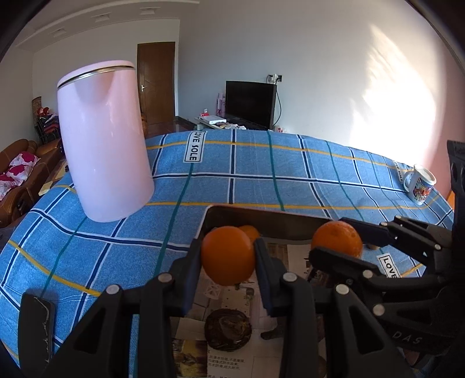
(1) Is the breadth of the smooth round orange at <226, 249> smaller than 1.5 cm?
Solution: no
(2) Depth estimate for the smooth round orange at <226, 249>, please. Measure in cm. Tell me briefly.
Solution: That's 10.2 cm.
